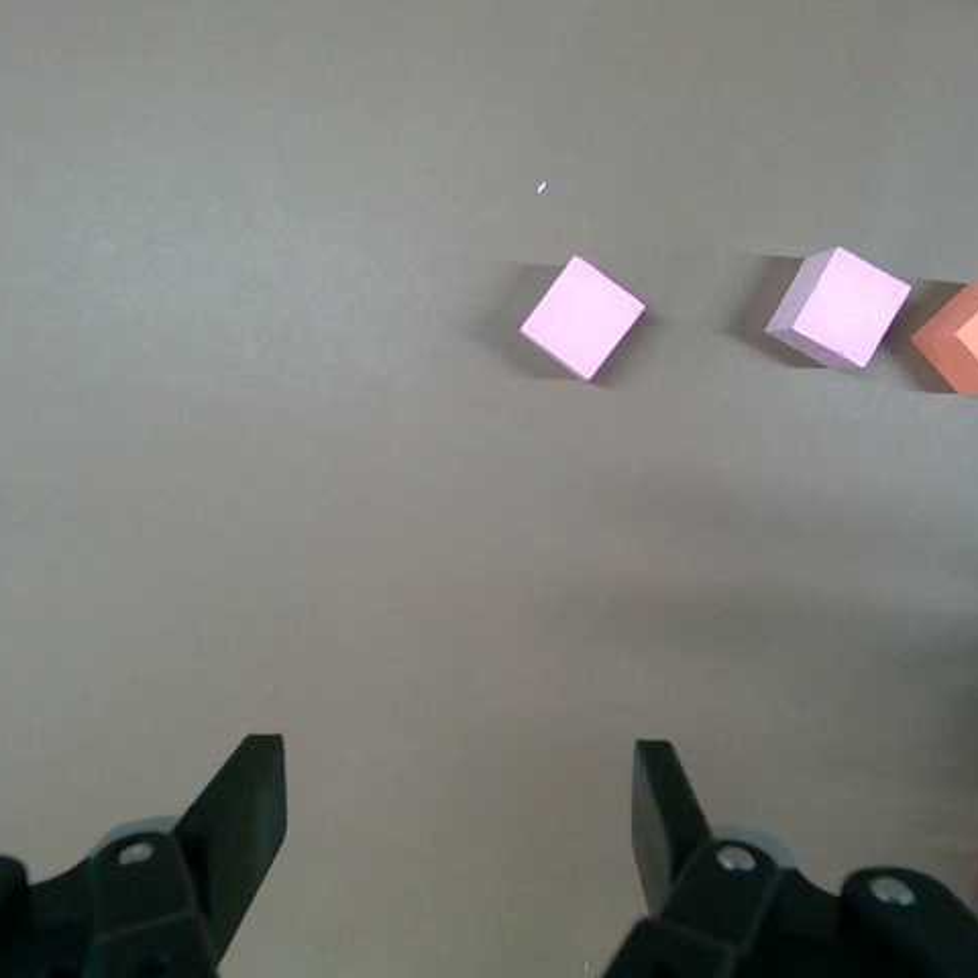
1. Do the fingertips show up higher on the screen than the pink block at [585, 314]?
no
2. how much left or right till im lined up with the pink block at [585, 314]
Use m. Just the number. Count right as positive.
0.063
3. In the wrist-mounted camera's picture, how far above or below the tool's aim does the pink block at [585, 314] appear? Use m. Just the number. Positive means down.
-0.154
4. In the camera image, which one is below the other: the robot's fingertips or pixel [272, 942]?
pixel [272, 942]
